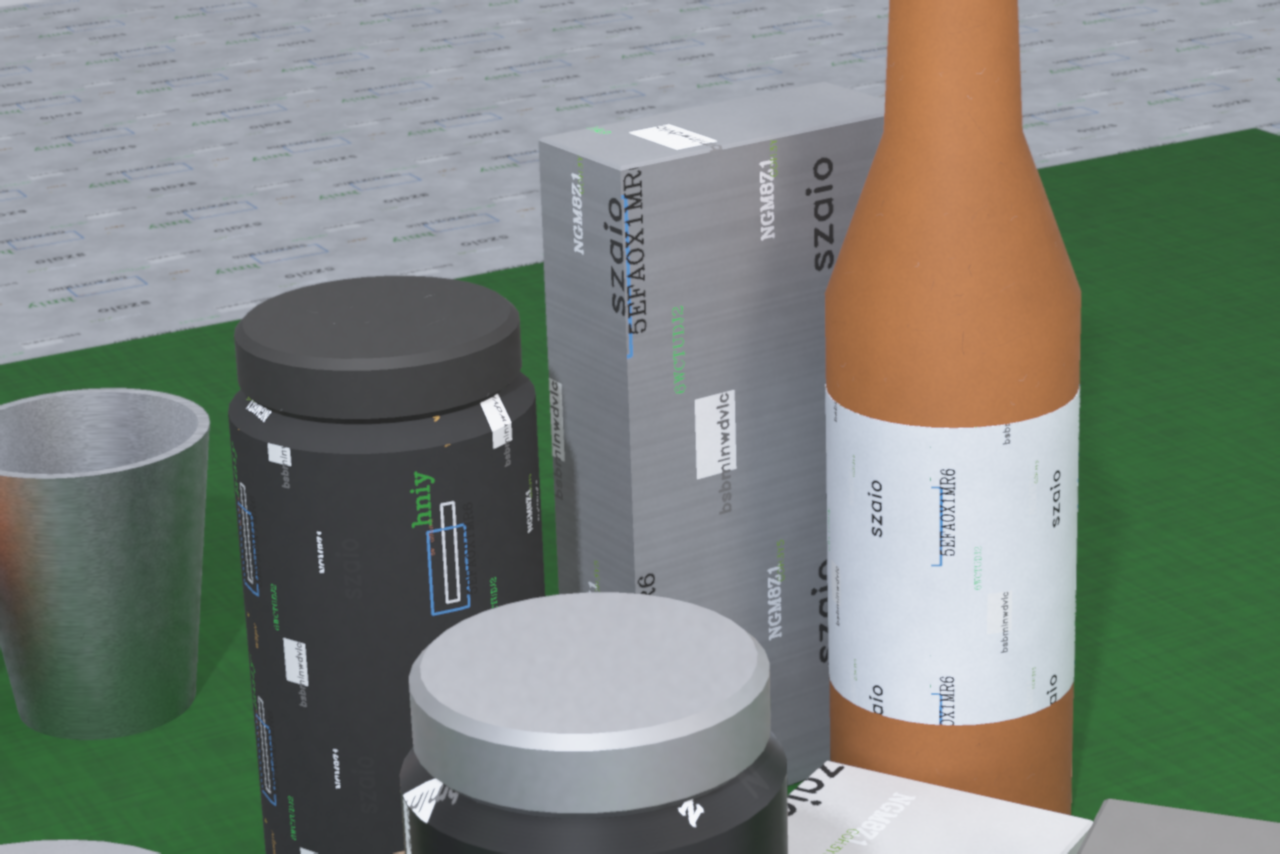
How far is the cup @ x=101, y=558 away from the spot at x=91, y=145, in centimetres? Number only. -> 357.4
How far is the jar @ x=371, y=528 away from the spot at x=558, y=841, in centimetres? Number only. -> 18.2
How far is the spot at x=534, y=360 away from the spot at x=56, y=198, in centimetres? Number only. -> 302.4
